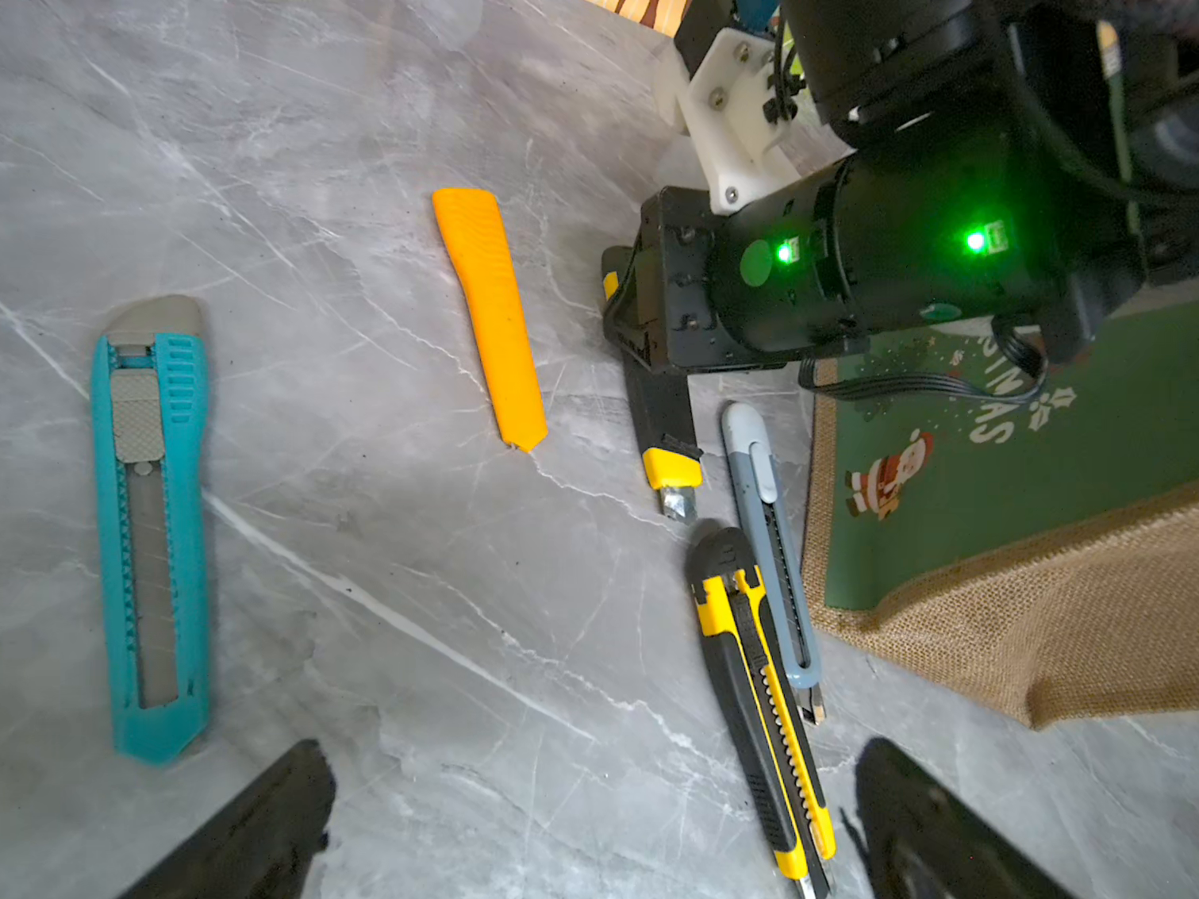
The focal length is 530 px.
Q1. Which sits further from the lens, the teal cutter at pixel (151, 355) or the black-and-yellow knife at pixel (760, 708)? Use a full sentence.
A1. Between the black-and-yellow knife at pixel (760, 708) and the teal cutter at pixel (151, 355), the one lying at greater depth is the black-and-yellow knife.

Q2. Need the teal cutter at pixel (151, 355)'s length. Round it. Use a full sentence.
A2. From one end to the other, the teal cutter at pixel (151, 355) is roughly 16 centimeters.

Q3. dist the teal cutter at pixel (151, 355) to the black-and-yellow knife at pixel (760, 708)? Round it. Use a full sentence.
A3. As the crow flies, the teal cutter at pixel (151, 355) to the black-and-yellow knife at pixel (760, 708) is 29 centimeters.

